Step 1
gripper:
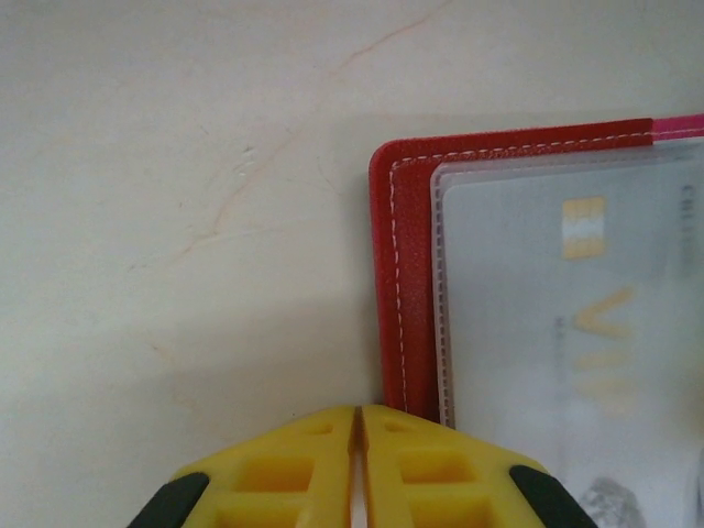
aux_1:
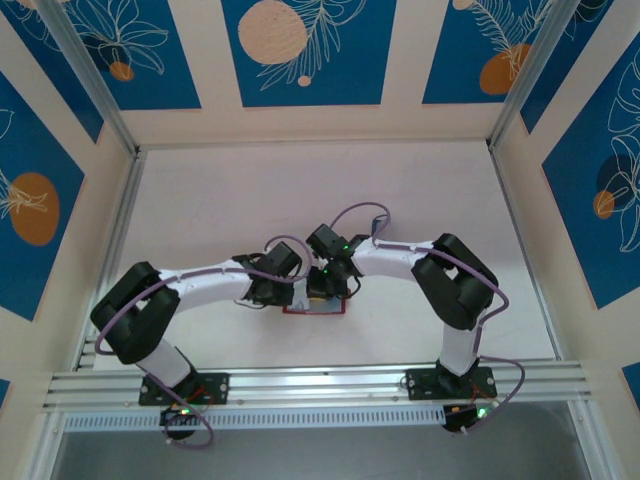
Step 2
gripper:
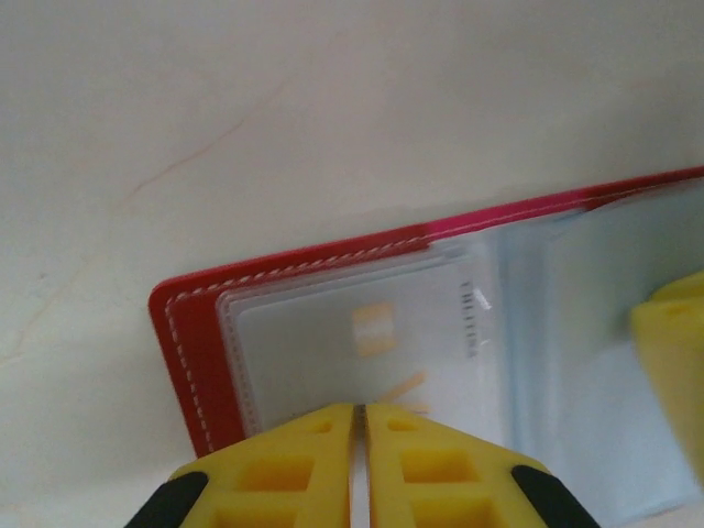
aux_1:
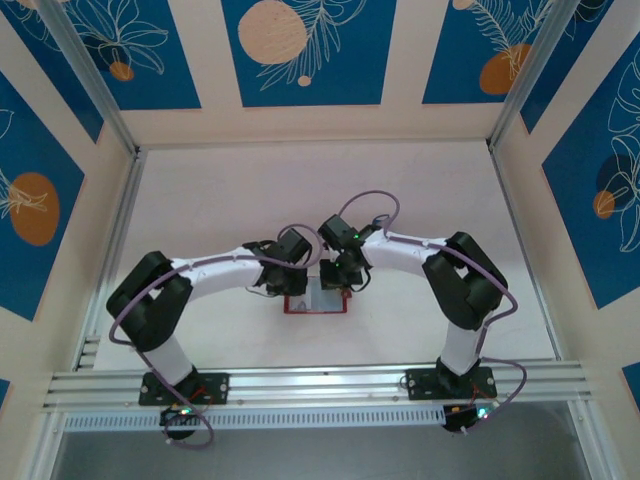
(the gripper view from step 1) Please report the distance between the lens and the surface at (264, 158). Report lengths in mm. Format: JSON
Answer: {"result_mm": 79}
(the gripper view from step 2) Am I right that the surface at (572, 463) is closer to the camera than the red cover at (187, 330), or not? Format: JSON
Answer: {"result": false}
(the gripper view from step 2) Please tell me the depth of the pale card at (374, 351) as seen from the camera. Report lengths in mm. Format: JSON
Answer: {"result_mm": 100}
